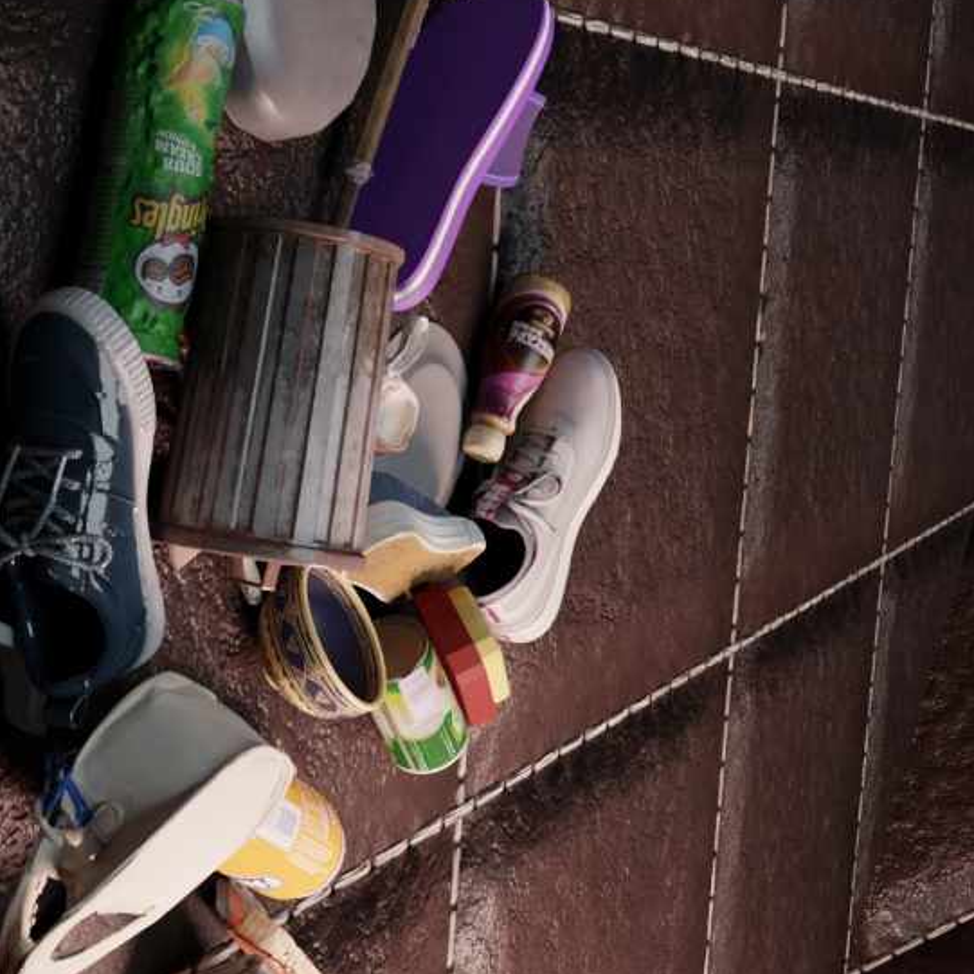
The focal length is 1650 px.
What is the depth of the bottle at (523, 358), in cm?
139.3
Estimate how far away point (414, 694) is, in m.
1.262
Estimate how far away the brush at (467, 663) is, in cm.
131.1
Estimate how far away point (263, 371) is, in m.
0.925
